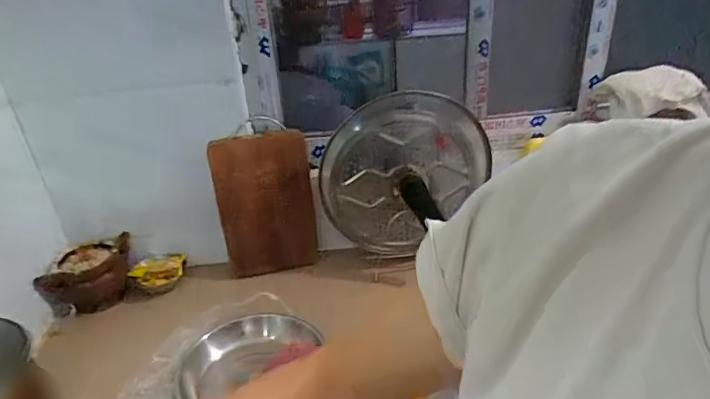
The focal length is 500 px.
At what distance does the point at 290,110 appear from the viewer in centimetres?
101.5

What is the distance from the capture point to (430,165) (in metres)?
0.922

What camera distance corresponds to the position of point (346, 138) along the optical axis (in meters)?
0.896

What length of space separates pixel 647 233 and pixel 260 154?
798 millimetres

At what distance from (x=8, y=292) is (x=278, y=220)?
18.95 inches

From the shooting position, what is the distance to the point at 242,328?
2.634 ft

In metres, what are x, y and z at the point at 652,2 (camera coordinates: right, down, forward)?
(0.533, -0.353, 0.893)

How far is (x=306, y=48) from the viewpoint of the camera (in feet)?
3.146

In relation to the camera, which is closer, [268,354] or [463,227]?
[463,227]

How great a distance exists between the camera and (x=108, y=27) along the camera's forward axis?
966mm

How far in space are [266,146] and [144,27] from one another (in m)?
0.330

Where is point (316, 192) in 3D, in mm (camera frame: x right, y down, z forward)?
(-79, -14, 1013)

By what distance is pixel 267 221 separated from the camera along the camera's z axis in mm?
1012

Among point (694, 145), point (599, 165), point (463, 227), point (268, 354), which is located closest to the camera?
point (694, 145)

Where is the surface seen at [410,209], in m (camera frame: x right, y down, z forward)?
(0.106, 0.019, 0.950)

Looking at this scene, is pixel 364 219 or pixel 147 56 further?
pixel 147 56

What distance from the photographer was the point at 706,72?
3.152 ft

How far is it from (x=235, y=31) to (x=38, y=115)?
0.358m

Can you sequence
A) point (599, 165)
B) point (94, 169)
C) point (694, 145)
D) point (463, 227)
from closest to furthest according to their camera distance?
point (694, 145) → point (599, 165) → point (463, 227) → point (94, 169)

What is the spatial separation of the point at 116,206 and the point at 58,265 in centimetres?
14.7

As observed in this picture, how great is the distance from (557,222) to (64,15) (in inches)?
41.49

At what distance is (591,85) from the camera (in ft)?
3.102

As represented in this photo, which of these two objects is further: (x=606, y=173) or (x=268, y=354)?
(x=268, y=354)
